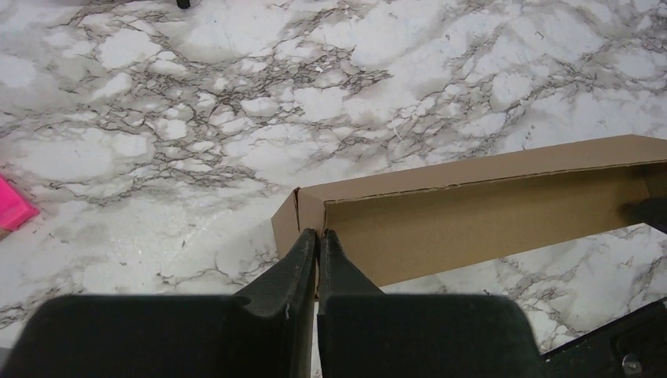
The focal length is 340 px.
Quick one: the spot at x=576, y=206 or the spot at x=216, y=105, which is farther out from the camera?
The spot at x=216, y=105
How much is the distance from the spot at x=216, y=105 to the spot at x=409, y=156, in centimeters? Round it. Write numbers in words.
Twenty-two centimetres
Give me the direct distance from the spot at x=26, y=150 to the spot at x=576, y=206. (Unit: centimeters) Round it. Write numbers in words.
Forty-six centimetres
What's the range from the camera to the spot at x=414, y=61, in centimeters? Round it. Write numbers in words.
Forty-three centimetres
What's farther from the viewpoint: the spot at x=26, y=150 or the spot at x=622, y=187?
The spot at x=26, y=150
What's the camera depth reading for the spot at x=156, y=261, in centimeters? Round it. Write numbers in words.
Thirty-three centimetres
